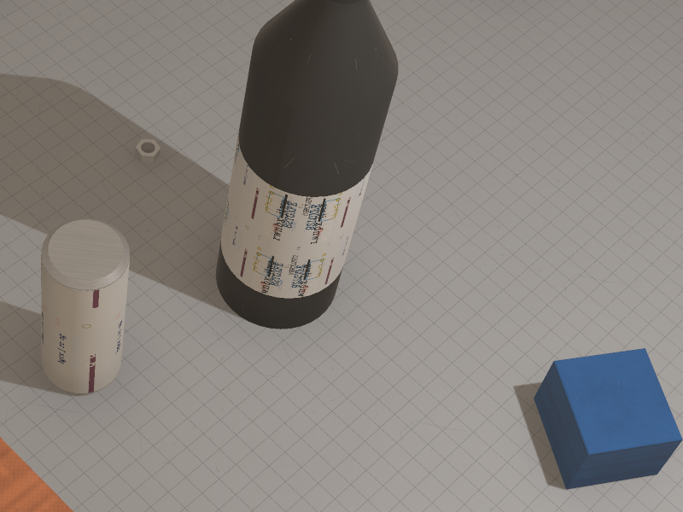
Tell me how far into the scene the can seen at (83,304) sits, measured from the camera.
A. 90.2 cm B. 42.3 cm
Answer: A
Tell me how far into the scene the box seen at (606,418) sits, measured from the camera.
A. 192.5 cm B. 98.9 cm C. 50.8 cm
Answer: B
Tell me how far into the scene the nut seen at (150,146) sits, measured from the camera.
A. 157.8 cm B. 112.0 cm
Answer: B
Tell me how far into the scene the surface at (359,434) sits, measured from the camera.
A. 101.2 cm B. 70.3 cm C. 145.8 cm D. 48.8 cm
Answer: A
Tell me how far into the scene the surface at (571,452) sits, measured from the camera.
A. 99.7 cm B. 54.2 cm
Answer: A
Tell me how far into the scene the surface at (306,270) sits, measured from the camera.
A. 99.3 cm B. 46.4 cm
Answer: A
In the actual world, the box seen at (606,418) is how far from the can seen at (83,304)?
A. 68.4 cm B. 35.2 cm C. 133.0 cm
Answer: B
